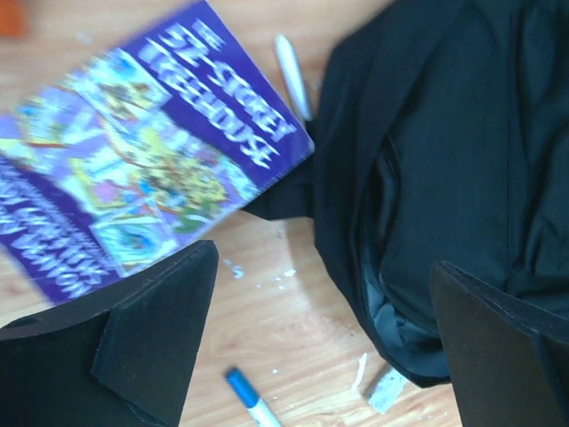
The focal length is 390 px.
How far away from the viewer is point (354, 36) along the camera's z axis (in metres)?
0.284

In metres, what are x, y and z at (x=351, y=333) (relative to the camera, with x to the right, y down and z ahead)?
(0.057, 0.101, 0.317)

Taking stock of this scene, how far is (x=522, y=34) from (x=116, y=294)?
0.351m

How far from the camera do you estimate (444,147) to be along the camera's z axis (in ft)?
0.938

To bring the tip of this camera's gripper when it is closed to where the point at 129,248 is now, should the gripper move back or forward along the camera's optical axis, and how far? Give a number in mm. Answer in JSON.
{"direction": "forward", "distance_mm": 106}

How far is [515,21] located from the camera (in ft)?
0.963

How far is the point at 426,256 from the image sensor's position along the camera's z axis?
0.890 feet

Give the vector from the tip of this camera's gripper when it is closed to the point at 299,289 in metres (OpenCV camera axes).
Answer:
(-0.002, 0.041, 0.159)

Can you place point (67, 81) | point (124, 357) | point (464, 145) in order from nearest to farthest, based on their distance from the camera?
point (124, 357) < point (67, 81) < point (464, 145)

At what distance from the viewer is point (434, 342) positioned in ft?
0.941

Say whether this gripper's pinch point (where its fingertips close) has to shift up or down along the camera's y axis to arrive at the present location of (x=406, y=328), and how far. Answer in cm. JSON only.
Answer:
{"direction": "down", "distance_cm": 6.8}

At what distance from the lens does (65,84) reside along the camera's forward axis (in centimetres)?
25.2

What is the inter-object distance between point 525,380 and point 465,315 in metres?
0.033

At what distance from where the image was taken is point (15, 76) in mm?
265

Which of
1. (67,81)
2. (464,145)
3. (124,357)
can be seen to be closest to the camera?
(124,357)

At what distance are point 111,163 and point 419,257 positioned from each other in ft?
0.710

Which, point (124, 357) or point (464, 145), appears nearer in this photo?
point (124, 357)

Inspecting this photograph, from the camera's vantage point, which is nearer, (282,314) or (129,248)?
(129,248)

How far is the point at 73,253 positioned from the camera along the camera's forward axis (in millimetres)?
249

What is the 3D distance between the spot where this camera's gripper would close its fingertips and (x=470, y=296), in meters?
0.060

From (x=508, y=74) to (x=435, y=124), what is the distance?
93mm

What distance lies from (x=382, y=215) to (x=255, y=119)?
0.362 ft

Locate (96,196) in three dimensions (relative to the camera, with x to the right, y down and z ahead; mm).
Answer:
(-118, -11, 254)

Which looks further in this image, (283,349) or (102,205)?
(283,349)

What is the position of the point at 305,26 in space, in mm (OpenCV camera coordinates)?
(17, -148, 305)

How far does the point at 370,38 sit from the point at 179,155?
0.158 meters

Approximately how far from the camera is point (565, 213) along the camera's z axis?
0.283m
